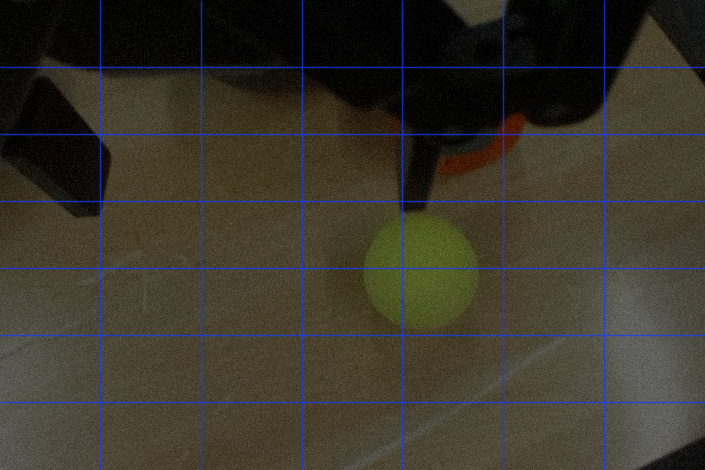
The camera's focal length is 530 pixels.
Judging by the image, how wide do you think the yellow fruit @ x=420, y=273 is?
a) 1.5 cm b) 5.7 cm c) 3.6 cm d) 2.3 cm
b) 5.7 cm

